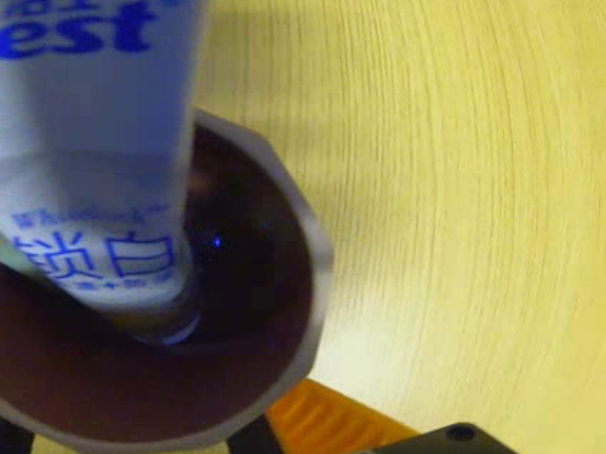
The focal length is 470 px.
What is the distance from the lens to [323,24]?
187 millimetres

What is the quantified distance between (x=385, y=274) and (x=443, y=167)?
57 mm

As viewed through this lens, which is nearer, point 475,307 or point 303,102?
point 303,102

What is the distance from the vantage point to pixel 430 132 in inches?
7.80

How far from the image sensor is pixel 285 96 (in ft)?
0.603

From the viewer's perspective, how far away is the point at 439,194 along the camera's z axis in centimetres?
19.9

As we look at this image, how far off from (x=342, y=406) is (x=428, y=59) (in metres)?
0.165

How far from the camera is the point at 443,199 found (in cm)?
20.0

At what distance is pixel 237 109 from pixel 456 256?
0.399 feet

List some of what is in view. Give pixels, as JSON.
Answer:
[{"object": "white toothpaste tube", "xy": [29, 40]}, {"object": "pale cup", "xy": [130, 346]}]

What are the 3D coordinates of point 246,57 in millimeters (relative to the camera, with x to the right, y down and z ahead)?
(-20, -79, 180)

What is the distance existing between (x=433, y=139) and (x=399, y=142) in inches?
0.70

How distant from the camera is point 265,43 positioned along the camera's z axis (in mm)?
181

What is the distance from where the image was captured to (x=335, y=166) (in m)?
0.189

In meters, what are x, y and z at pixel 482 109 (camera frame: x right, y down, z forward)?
(0.091, -0.056, 0.204)

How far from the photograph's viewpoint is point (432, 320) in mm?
201
